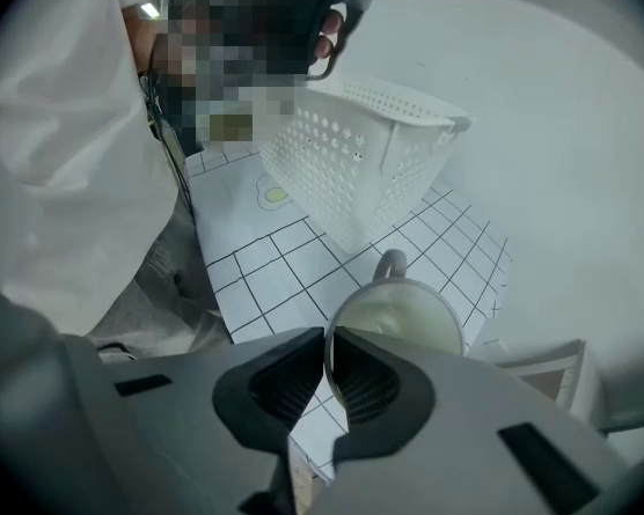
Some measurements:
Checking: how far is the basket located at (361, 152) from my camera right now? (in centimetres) Approximately 13.0 centimetres
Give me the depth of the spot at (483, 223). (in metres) Approximately 0.341 metres
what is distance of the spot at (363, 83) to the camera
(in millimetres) Approximately 262 millimetres
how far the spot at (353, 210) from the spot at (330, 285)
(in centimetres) Approximately 11.7 centimetres
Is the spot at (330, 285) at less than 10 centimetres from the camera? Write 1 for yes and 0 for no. 0
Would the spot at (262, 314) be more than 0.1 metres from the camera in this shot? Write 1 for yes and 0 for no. 1
